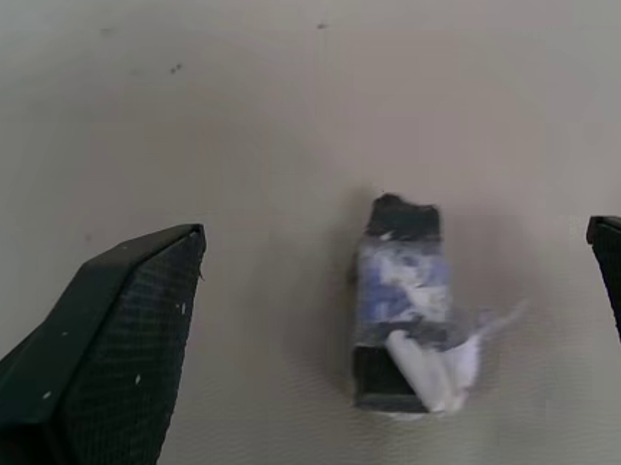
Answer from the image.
depth from camera for the spot at pixel (374, 301)
Use centimeters. Reply in plain English.

The camera sees the spot at pixel (374, 301) at a depth of 10.2 cm.

Find the distance between the spot at pixel (187, 251) and the spot at pixel (182, 293). Use centimeters. Reply in plain English.

A straight line from the spot at pixel (187, 251) to the spot at pixel (182, 293) would be 0.7 cm long.

If I'm looking through this camera, how far away is the spot at pixel (182, 293)? Use centimeters. Reply in plain English.

The distance from the camera to the spot at pixel (182, 293) is 9.3 cm.

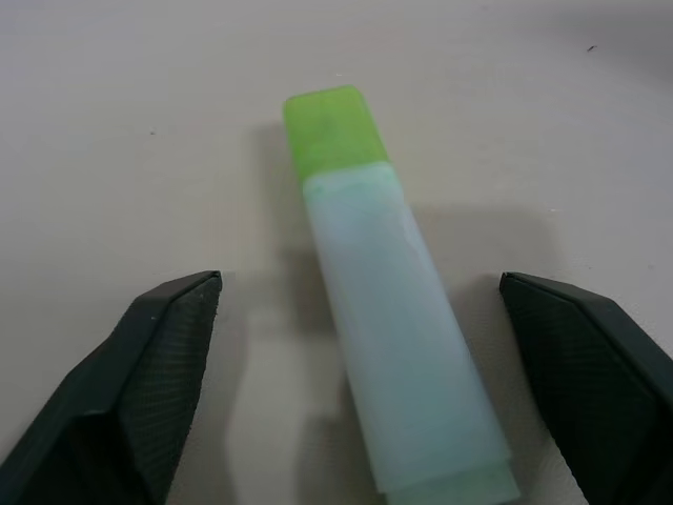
depth from camera for the spot at pixel (327, 218)
Use centimeters. Reply in plain English.

The camera sees the spot at pixel (327, 218) at a depth of 9.2 cm.

Find the distance between the spot at pixel (237, 291) and the spot at pixel (355, 213). Use centimeters. Reply in plain English.

A straight line from the spot at pixel (237, 291) to the spot at pixel (355, 213) would be 3.6 cm long.

If I'm looking through this camera, how far away is the spot at pixel (384, 225)? Use centimeters. Reply in plain English.

The distance from the camera to the spot at pixel (384, 225) is 9.0 cm.

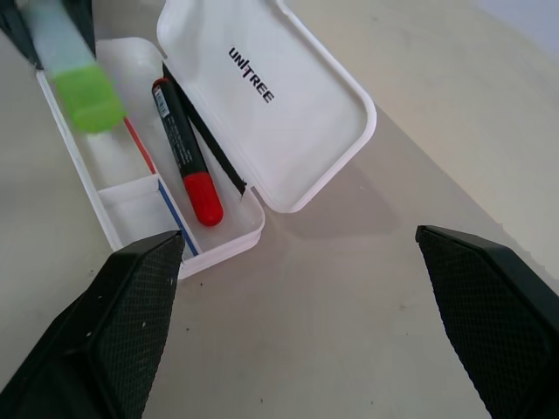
depth from camera for the spot at pixel (274, 124)
Use centimeters. Reply in plain English.

The camera sees the spot at pixel (274, 124) at a depth of 20.9 cm.

Find the distance between the spot at pixel (248, 139) and the spot at pixel (134, 330). Use centimeters. Reply in plain English.

A straight line from the spot at pixel (248, 139) to the spot at pixel (134, 330) would be 17.2 cm long.

If I'm looking through this camera, how far away is the spot at pixel (73, 146)? Use centimeters. Reply in plain English.

The distance from the camera to the spot at pixel (73, 146) is 20.5 cm.

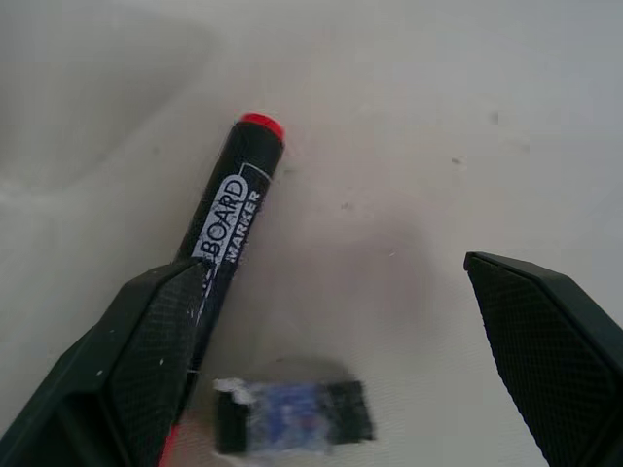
depth from camera for the spot at pixel (221, 348)
Use centimeters. Reply in plain English.

The camera sees the spot at pixel (221, 348) at a depth of 11.0 cm.

Find the distance between the spot at pixel (267, 253) and the spot at pixel (560, 364). Use centimeters. Reply in plain English.

A straight line from the spot at pixel (267, 253) to the spot at pixel (560, 364) would be 8.0 cm long.

If I'm looking through this camera, how far away is the spot at pixel (174, 276)? Use centimeters. Reply in plain English.

The distance from the camera to the spot at pixel (174, 276) is 7.9 cm.

